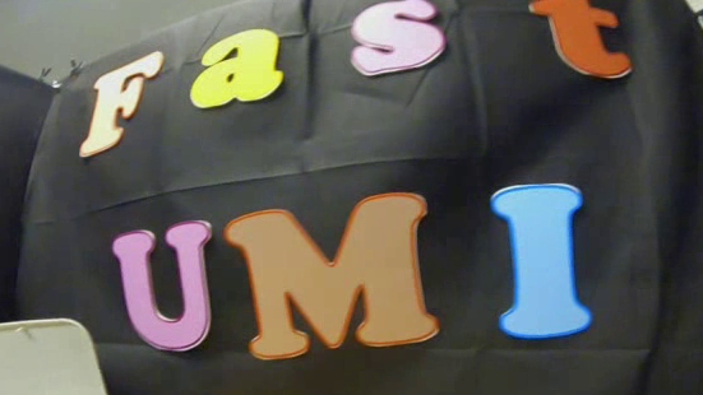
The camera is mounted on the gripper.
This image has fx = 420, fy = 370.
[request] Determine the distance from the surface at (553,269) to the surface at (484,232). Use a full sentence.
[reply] Measured in 3D, the distance from the surface at (553,269) to the surface at (484,232) is 12.9 centimeters.
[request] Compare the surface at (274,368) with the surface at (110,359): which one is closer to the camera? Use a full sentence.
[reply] Between the surface at (274,368) and the surface at (110,359), the one closer to the camera is the surface at (274,368).
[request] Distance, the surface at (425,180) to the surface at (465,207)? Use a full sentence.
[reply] The 3D distance between the surface at (425,180) and the surface at (465,207) comes to 8.3 centimeters.
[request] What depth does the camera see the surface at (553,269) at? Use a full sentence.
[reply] From the lens, the surface at (553,269) is about 60.3 centimeters away.
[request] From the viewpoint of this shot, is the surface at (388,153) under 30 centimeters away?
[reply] no
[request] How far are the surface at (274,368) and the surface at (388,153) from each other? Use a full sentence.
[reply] A straight line from the surface at (274,368) to the surface at (388,153) would be 47.8 centimeters long.
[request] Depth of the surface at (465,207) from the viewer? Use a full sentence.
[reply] The surface at (465,207) lies at roughly 67.7 centimeters from the camera.
